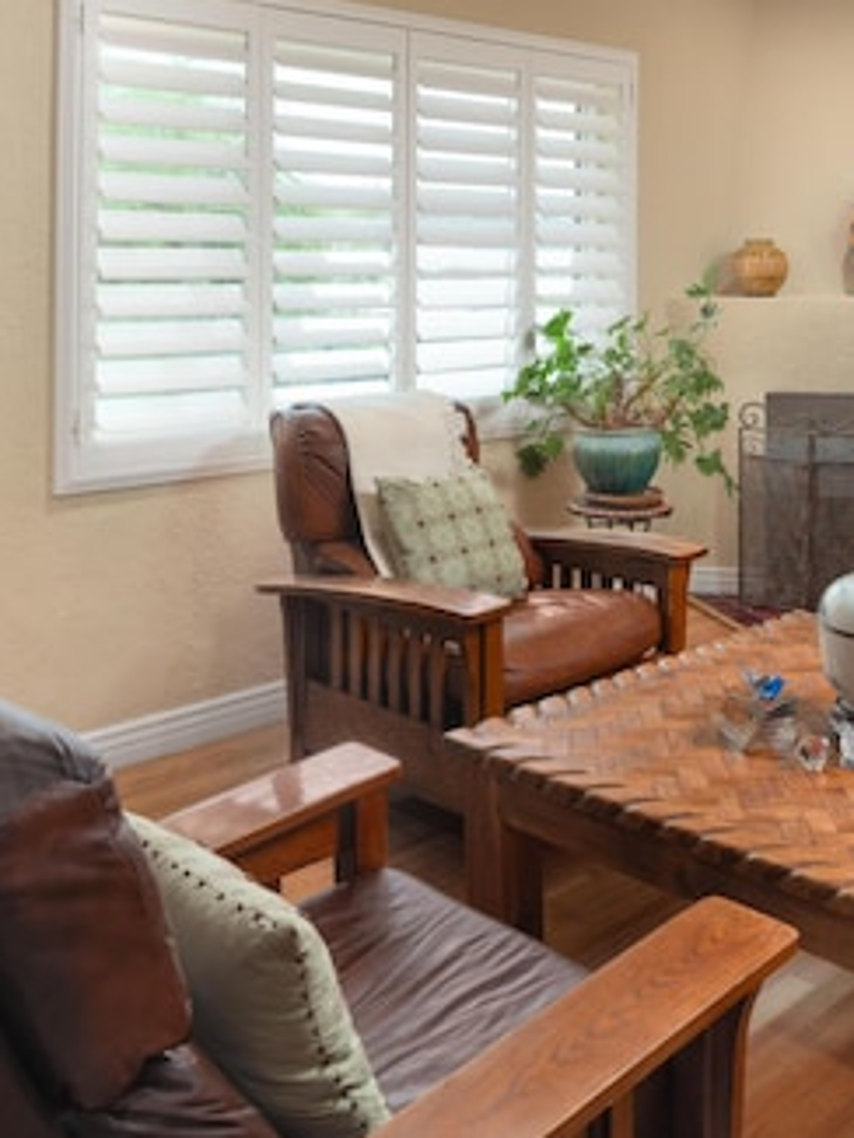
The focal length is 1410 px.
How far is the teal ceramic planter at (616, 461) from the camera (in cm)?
462.5
